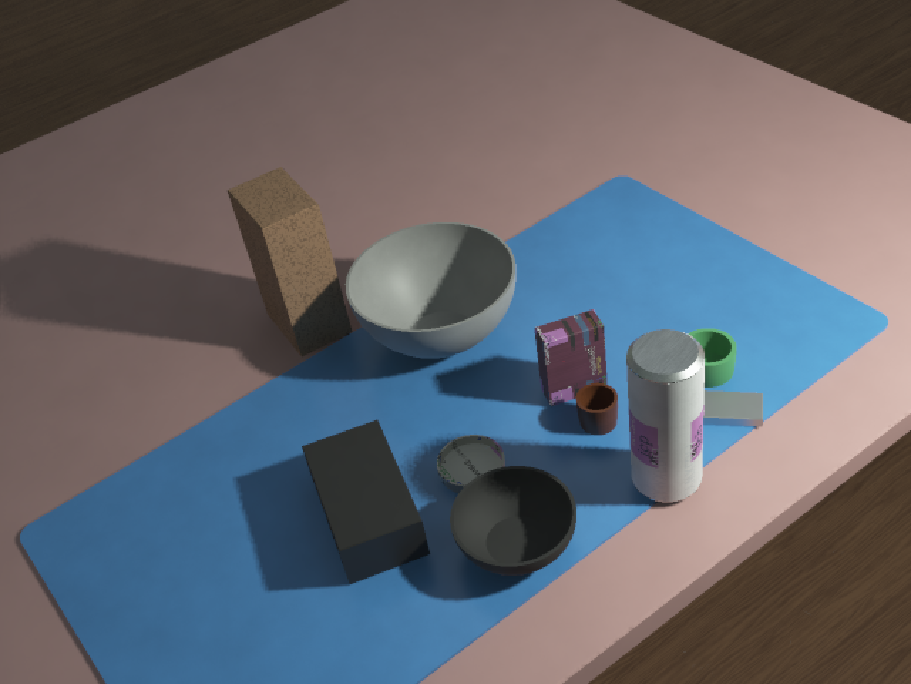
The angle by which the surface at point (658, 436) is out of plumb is 0°.
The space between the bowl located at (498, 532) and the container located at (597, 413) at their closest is 0.073 metres.
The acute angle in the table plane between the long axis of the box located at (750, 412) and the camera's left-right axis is 11°.
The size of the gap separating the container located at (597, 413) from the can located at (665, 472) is 0.037 metres.
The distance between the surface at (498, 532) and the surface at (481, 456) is 0.077 metres.
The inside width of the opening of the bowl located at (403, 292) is 0.143 metres.
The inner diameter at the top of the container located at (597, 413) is 0.028 metres.
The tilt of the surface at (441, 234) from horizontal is 81°.
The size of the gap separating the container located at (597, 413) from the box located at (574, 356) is 0.015 metres.
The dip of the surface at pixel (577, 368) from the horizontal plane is 90°.
